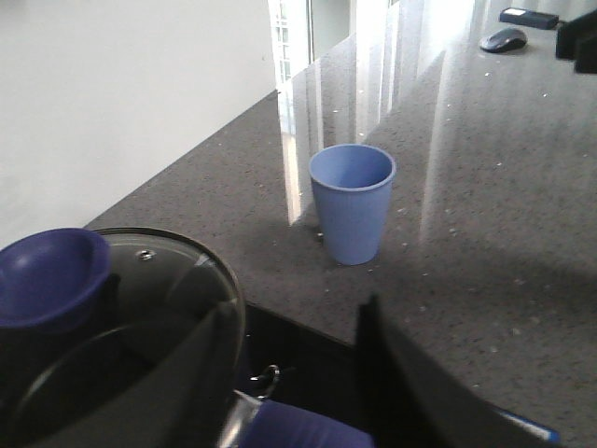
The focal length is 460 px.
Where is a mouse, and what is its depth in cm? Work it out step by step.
Pixel: (503, 38)
Endpoints: (479, 47), (525, 34)
Apparent size = √((525 − 479)² + (47 − 34)²) = 48 px
Real size ≈ 9.7 cm
Distance = focal length × real size / apparent size = 460 × 9.7 / 48 = 93.0 cm
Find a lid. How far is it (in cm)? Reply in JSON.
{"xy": [169, 299], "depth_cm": 26.3}
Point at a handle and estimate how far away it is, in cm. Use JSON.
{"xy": [303, 432], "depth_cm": 19.6}
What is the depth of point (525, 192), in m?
0.576
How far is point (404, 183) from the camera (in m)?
0.601
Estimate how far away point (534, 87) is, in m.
0.828
